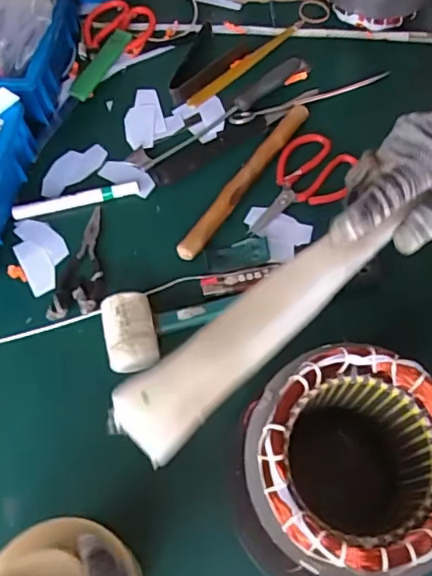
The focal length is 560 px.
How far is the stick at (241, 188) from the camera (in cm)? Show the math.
Edge pixels: (303, 106), (181, 259)
True span across the line of sight ~ 22.9 cm
Apparent span = sqrt((303 - 181)**2 + (259 - 106)**2) = 196 px
Distance = focal length * true span / apparent span = 560 * 22.9 / 196 = 65.4 cm
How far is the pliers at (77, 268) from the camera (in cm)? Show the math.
Edge pixels: (96, 207), (67, 317)
True span across the line of sight ~ 12.3 cm
Apparent span = sqrt((96 - 67)**2 + (317 - 207)**2) = 114 px
Distance = focal length * true span / apparent span = 560 * 12.3 / 114 = 60.4 cm
